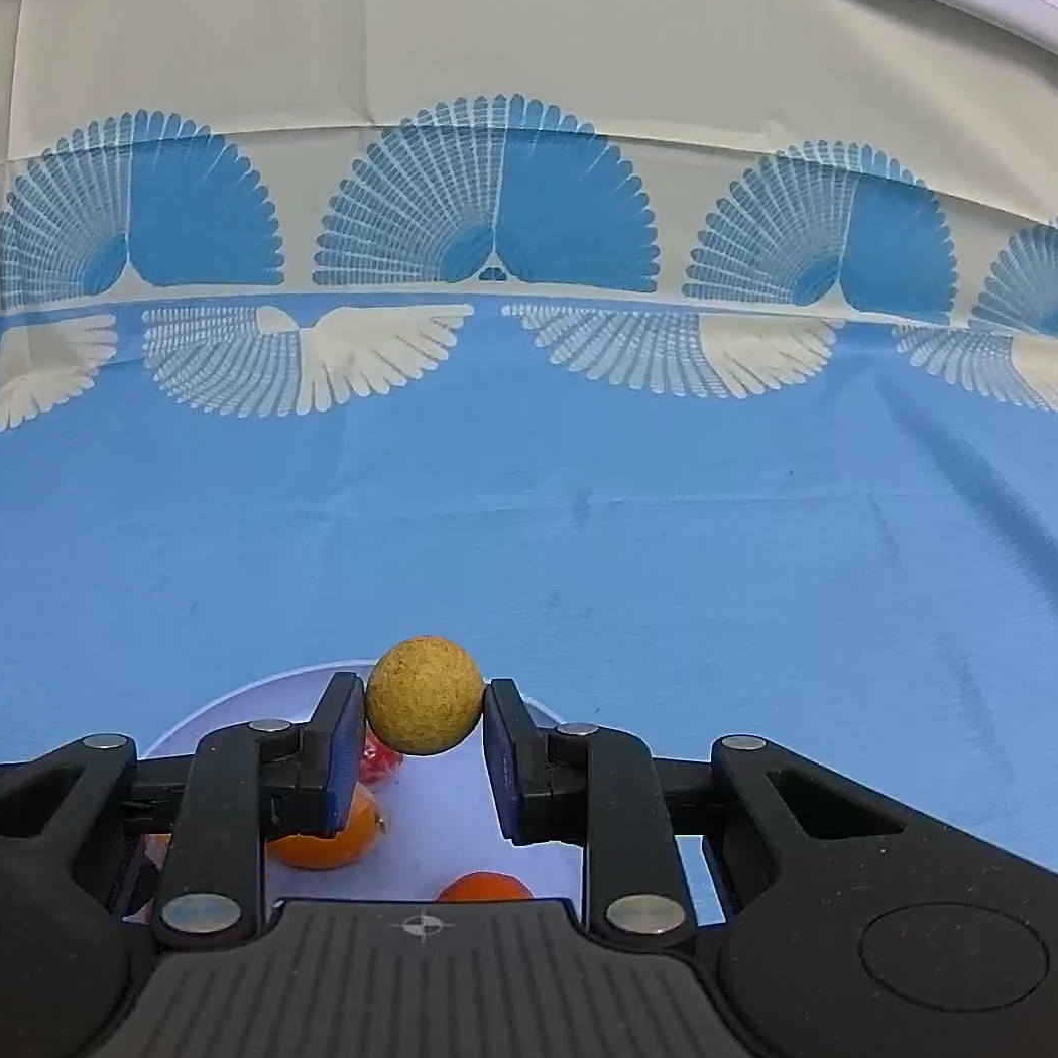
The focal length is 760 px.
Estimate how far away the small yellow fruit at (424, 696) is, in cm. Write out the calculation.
Actual span ≈ 2.3 cm
Opposite edges: (424, 637), (424, 754)
Span in the image = 754 - 637 = 117 px
Distance = focal length × actual span / span in the image = 760 × 2.3 / 117 = 14.9 cm
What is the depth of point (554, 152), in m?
0.542
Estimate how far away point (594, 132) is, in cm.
53.2
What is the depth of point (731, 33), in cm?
48.0
